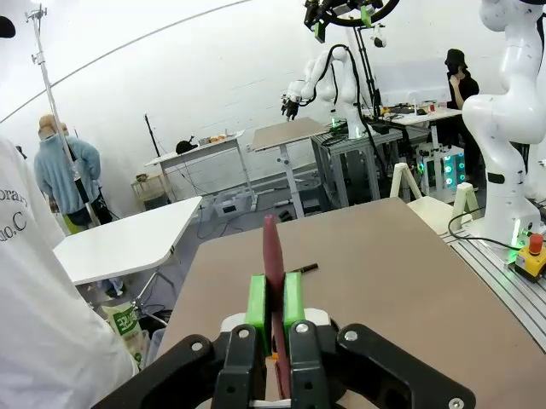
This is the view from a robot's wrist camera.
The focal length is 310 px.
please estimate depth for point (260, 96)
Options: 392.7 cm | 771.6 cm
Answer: 392.7 cm
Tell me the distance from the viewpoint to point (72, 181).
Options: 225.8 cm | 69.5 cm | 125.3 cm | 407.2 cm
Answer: 225.8 cm
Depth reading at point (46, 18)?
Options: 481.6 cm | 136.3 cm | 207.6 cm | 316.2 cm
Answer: 316.2 cm
